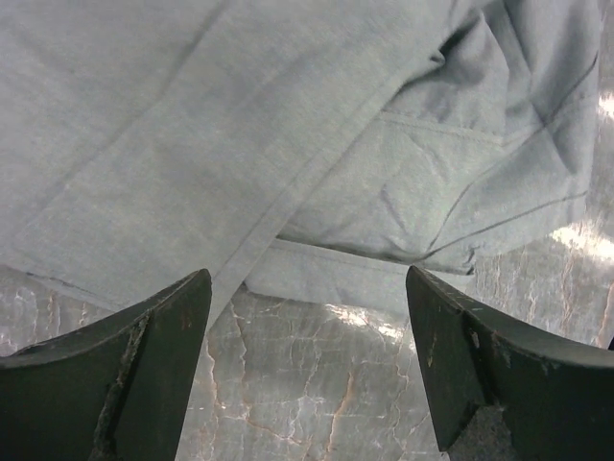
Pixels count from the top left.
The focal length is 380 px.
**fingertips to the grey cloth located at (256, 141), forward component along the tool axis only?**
91 mm

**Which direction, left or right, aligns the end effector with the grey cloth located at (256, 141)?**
Left

